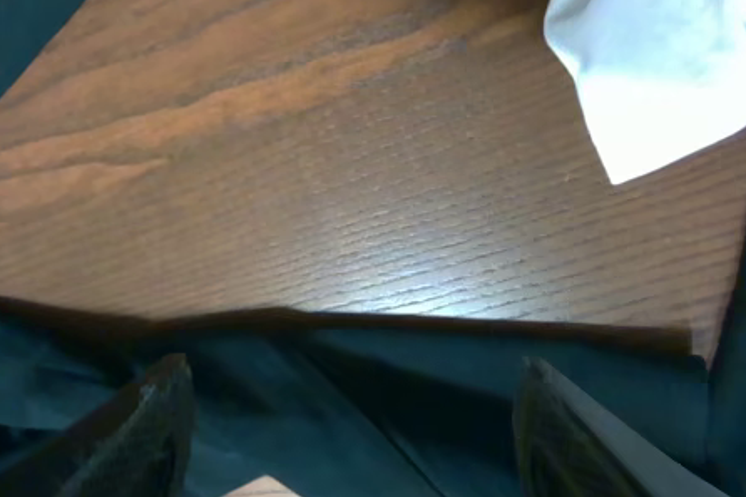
Operator: Side offset from my fingertips to the black cloth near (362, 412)? Answer in inches. Answer in JSON. Positive means left.
Robot: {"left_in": -0.1}
Operator: Vertically, in the gripper's view, how far is the black cloth from the jaws' center line? Answer in inches. Answer in JSON. Count down as positive.
Robot: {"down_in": 4.0}
Operator: Tell me the distance from the viewpoint to the black cloth. Answer in inches. Answer in JSON.
Robot: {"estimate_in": 8.8}
